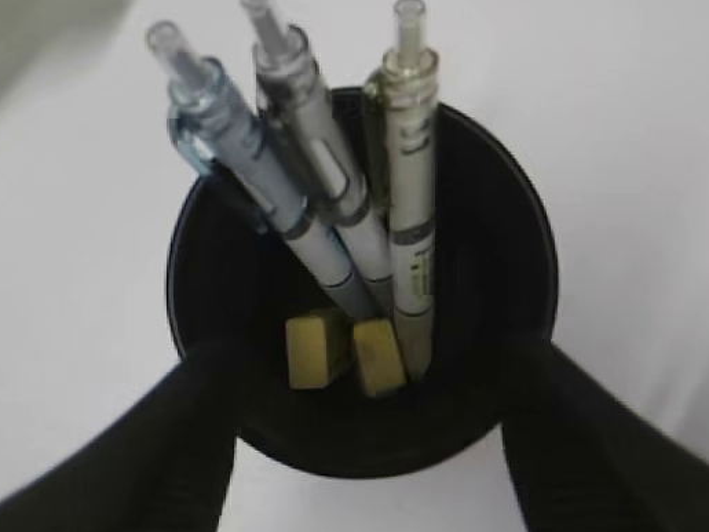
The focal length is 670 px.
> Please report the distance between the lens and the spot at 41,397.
Approx. 24 centimetres.
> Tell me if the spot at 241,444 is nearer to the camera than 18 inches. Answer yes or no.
Yes.
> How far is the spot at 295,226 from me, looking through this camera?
Approx. 15 centimetres.
